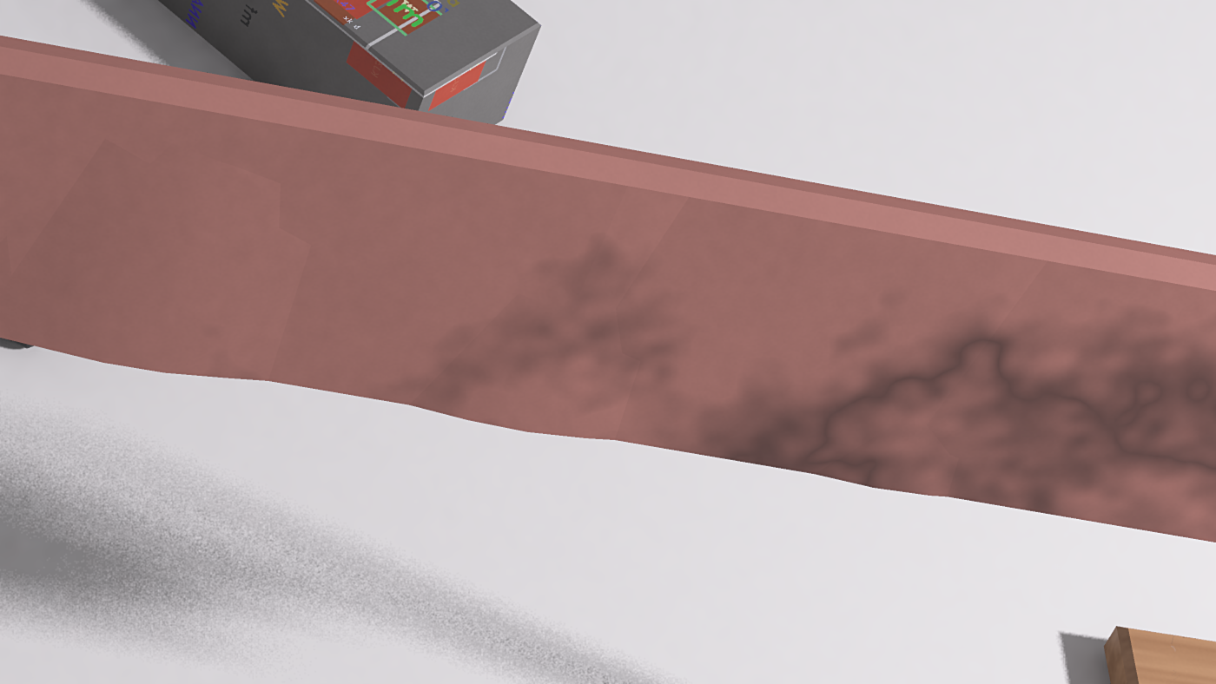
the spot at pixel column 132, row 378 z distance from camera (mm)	1025
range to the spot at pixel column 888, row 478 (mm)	874
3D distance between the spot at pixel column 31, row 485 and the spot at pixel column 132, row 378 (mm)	44
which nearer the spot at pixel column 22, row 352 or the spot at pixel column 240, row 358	spot at pixel column 240, row 358
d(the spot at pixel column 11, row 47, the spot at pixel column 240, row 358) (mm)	85
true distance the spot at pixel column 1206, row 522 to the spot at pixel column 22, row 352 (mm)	291
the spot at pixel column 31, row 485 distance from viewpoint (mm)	993
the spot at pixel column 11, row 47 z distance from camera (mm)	786
